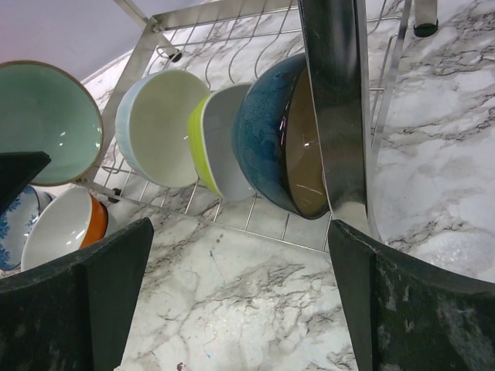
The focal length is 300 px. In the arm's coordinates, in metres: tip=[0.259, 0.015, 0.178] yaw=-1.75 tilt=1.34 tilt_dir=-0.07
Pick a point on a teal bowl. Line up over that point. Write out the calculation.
Teal bowl: at (50, 115)
Going straight down, the gripper lands at: (325, 276)
Offset right in the image ~ -0.227 m
Offset up in the image ~ 0.160 m
Image right, in the arm's axes = (cos(yaw), sin(yaw)) = (cos(-1.75), sin(-1.75)) = (-0.178, -0.984)
Image up, in the arm's axes = (-sin(yaw), cos(yaw)) = (0.984, -0.178)
Move = offset right * image right + offset up * image up = -0.227 * (-0.178, -0.984) + 0.160 * (0.984, -0.178) = (0.198, 0.195) m
Goal = tip + move = (0.259, 0.015) + (0.198, 0.195) = (0.457, 0.210) m
Distance to move = sqrt(0.198**2 + 0.195**2) = 0.278 m
Lined up already (within 0.02 m)? 0.278 >= 0.02, so no
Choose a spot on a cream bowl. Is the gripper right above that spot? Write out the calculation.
Cream bowl: at (155, 108)
Going straight down, the gripper lands at: (325, 276)
Offset right in the image ~ -0.115 m
Offset up in the image ~ 0.151 m
Image right, in the arm's axes = (cos(yaw), sin(yaw)) = (cos(-1.75), sin(-1.75)) = (-0.178, -0.984)
Image up, in the arm's axes = (-sin(yaw), cos(yaw)) = (0.984, -0.178)
Move = offset right * image right + offset up * image up = -0.115 * (-0.178, -0.984) + 0.151 * (0.984, -0.178) = (0.169, 0.086) m
Goal = tip + move = (0.259, 0.015) + (0.169, 0.086) = (0.428, 0.101) m
Distance to move = sqrt(0.169**2 + 0.086**2) = 0.190 m
Lined up (within 0.02 m)? 0.190 >= 0.02, so no
